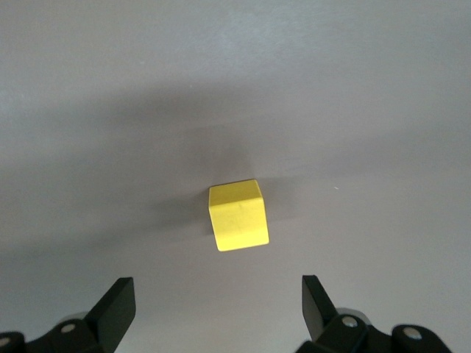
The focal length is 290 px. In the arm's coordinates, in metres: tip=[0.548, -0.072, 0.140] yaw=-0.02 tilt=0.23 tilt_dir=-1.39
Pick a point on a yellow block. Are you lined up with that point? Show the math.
Yellow block: pixel (236, 202)
Spot straight below the gripper: (218, 206)
Gap right in the image ≈ 0.016 m
Gap up in the image ≈ 0.003 m
Image right, in the arm's axes = (cos(yaw), sin(yaw)) = (cos(-0.02), sin(-0.02)) = (1.000, -0.020)
Image up, in the arm's axes = (-sin(yaw), cos(yaw)) = (0.020, 1.000)
Move = gap right × image right + gap up × image up = 0.016 × (1.000, -0.020) + 0.003 × (0.020, 1.000) = (0.016, 0.003) m
New position = tip + move = (0.548, -0.072) + (0.016, 0.003) = (0.564, -0.069) m
Length of the move = √(0.016² + 0.003²) = 0.016 m
Lined up (within 0.02 m)? 0.016 < 0.02, so yes
